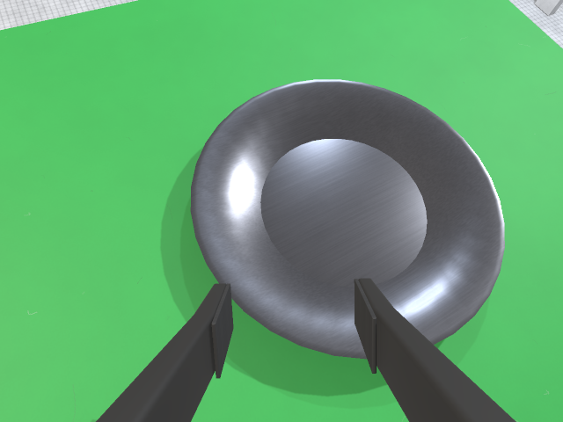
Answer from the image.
**Which is the closer of the two, the plate at (346, 213) or the point at (487, 18)?**
The plate at (346, 213)

**camera to the point at (533, 342) distance pls
[cm]**
~20.3 cm

**Let me know the depth of the point at (237, 110). [cm]**
~23.4 cm

**Would you say the point at (181, 115) is behind the point at (295, 264), depth-wise, from the camera's view? Write 1 for yes and 0 for no.**
1

**How far into the scene is the point at (307, 239), counting from the camera, in cm?**
~21.4 cm

